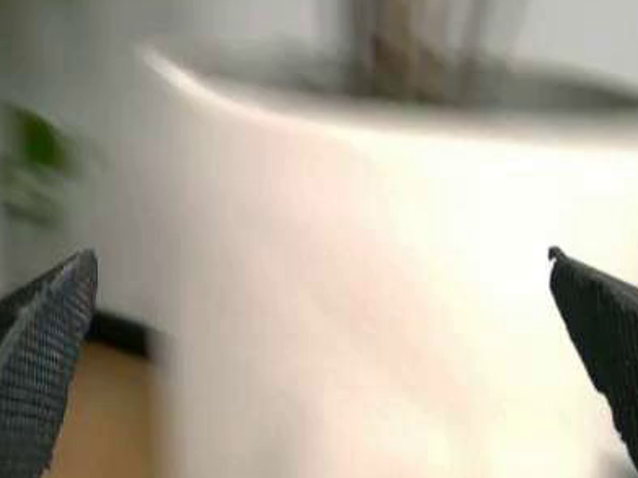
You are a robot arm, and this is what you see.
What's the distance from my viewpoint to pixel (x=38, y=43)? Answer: Roughly 37.0 in
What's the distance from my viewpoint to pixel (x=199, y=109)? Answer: Roughly 11.0 in
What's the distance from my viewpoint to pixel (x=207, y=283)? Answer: Roughly 11.9 in
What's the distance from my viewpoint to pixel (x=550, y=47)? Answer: Roughly 28.7 in
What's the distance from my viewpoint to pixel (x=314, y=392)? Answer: Roughly 11.7 in
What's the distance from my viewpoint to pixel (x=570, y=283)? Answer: Roughly 4.5 in
